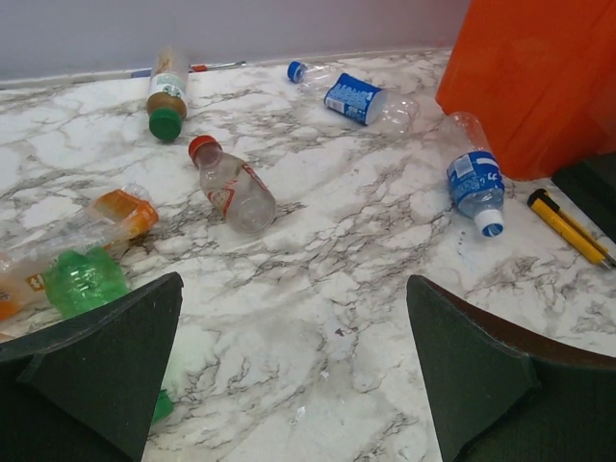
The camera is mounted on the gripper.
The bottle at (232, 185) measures 6 cm across.
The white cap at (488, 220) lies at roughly 45 cm from the camera.
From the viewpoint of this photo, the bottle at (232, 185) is 40 cm away.
